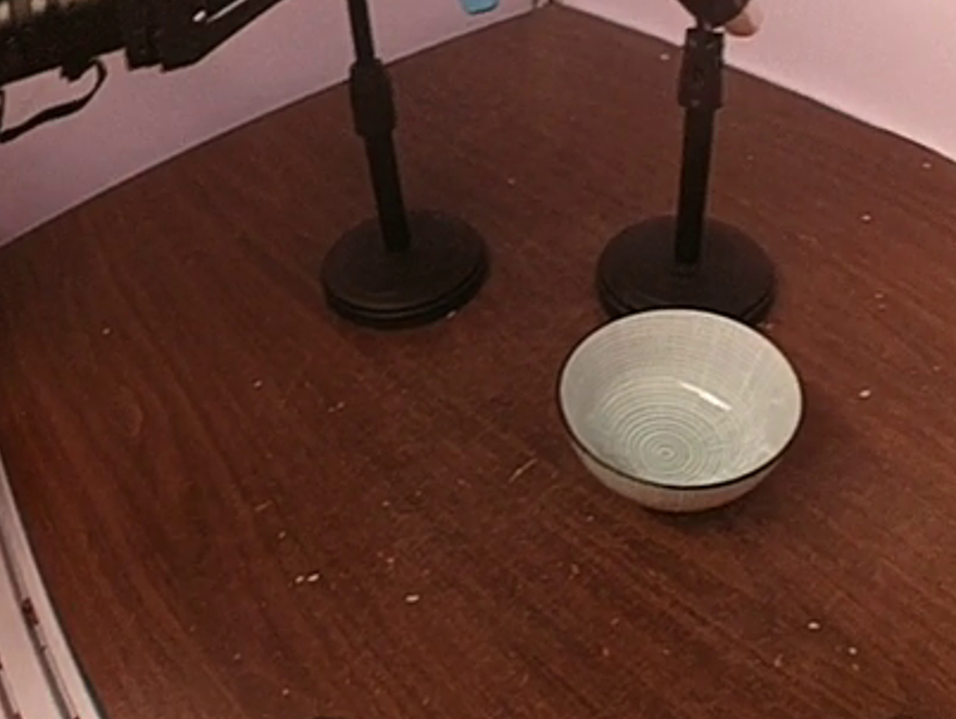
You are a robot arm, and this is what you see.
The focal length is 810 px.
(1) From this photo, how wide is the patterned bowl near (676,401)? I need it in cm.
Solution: 10.8 centimeters
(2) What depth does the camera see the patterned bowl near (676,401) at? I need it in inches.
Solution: 16.0 inches
